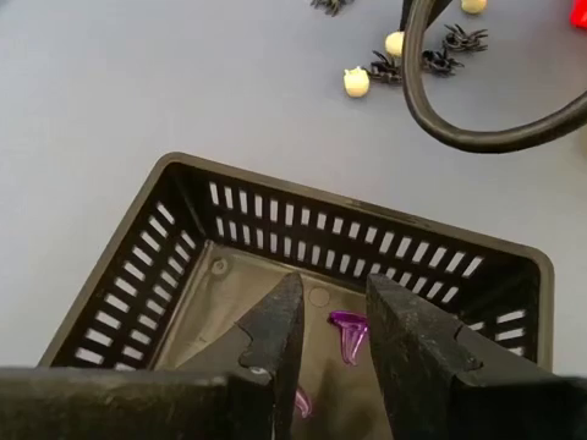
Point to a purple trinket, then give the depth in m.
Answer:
(349, 331), 0.177 m

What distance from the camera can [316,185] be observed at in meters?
0.220

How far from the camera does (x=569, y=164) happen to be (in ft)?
0.738

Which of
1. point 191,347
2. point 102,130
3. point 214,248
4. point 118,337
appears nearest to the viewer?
point 118,337

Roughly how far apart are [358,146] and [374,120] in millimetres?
23

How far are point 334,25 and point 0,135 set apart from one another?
23.0 centimetres

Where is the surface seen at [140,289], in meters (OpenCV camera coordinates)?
(-0.062, 0.028, 0.158)

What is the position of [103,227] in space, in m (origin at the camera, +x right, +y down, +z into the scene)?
(-0.101, 0.004, 0.208)

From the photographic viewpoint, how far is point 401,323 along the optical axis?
0.076m

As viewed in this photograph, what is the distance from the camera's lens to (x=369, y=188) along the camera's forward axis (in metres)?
0.218

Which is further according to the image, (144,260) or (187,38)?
(187,38)

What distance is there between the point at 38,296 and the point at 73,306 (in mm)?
78

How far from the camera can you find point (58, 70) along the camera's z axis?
263mm

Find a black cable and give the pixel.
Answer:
(499, 141)

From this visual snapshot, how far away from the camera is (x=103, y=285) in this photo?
0.455 ft

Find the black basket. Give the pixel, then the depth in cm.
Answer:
(258, 232), 18.2 cm

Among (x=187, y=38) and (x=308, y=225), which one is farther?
(x=187, y=38)

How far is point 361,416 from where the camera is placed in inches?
6.44

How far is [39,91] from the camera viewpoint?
10.00 inches
